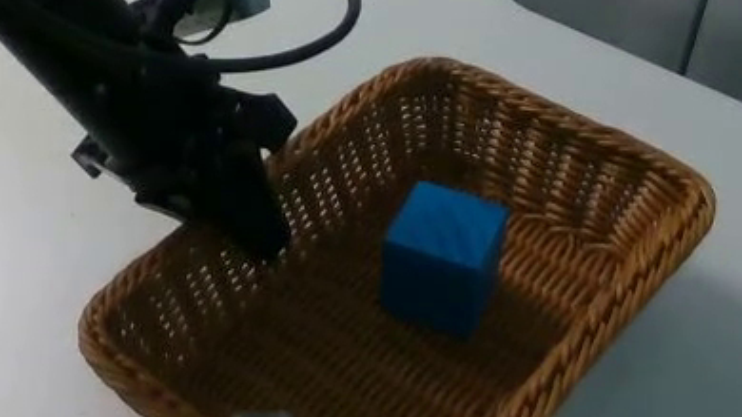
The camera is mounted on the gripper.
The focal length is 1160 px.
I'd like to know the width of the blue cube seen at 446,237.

0.057 m

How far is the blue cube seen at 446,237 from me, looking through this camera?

0.578 m

